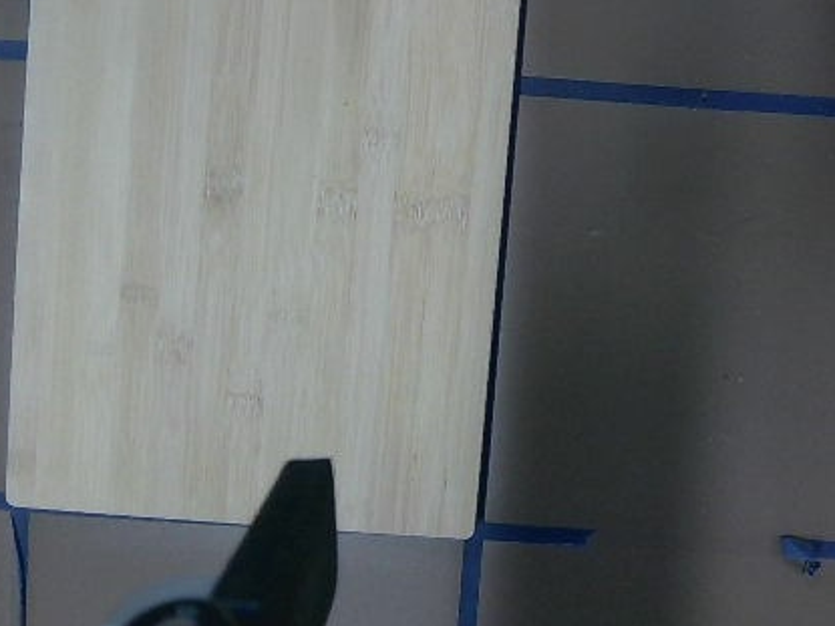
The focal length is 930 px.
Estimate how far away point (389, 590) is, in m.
0.499
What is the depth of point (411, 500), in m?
0.486
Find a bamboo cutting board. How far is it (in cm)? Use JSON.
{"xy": [266, 129], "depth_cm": 47.3}
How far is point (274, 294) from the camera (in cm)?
47.8
